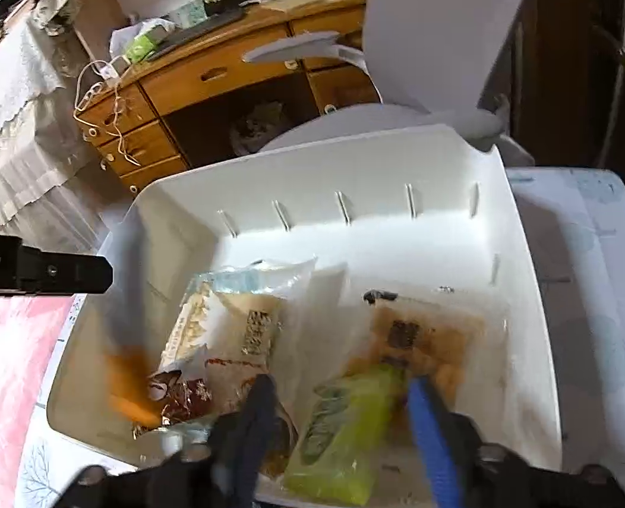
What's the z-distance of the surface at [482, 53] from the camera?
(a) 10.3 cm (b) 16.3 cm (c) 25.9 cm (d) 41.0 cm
d
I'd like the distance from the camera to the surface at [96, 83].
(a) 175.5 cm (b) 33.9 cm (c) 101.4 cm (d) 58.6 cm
c
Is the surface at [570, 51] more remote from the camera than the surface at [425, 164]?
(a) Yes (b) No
a
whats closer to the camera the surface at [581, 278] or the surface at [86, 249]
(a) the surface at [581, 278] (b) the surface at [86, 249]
a
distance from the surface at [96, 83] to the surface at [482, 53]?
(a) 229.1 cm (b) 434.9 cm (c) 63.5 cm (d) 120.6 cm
d
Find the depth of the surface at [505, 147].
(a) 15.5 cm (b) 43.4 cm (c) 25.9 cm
b
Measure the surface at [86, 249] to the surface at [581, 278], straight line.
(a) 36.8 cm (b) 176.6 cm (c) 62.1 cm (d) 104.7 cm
b
